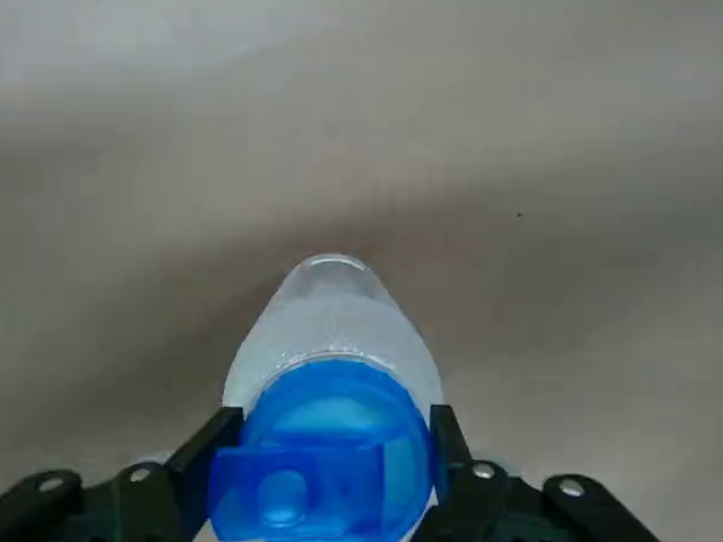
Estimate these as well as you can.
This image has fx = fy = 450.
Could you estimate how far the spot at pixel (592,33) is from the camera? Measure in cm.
34.5 cm

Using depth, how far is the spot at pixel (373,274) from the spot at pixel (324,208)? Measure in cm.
7.0 cm

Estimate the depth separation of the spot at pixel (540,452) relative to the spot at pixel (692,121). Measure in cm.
9.1 cm

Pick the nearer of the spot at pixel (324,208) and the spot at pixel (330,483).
The spot at pixel (330,483)

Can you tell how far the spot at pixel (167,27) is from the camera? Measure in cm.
34.4 cm

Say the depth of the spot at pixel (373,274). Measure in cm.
38.9 cm

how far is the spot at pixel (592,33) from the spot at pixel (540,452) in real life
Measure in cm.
38.2 cm

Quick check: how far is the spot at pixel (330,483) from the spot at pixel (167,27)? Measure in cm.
35.7 cm

